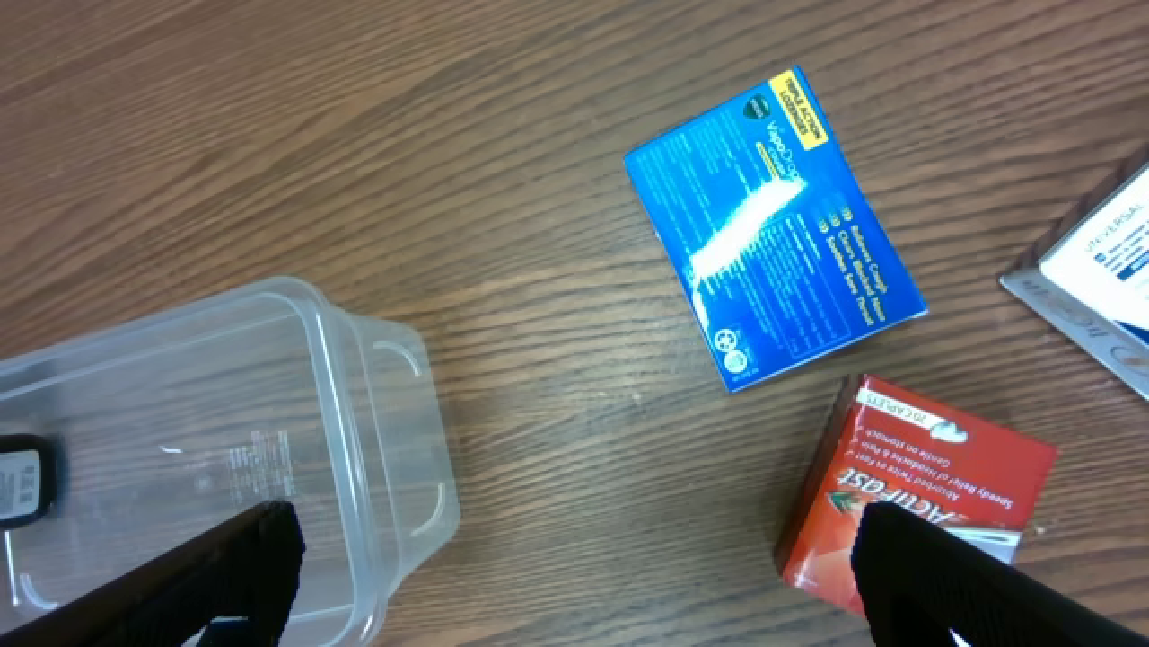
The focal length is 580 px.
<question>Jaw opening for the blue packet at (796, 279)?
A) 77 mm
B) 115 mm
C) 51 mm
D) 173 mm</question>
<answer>A</answer>
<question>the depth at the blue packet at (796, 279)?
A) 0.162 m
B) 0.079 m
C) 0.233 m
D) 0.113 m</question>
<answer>C</answer>
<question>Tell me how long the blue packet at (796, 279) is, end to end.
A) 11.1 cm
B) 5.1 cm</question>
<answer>A</answer>
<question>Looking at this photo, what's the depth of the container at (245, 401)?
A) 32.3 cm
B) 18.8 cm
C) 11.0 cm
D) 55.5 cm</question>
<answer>A</answer>
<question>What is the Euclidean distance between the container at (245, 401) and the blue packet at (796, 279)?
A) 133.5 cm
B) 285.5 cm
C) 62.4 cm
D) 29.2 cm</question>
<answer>D</answer>
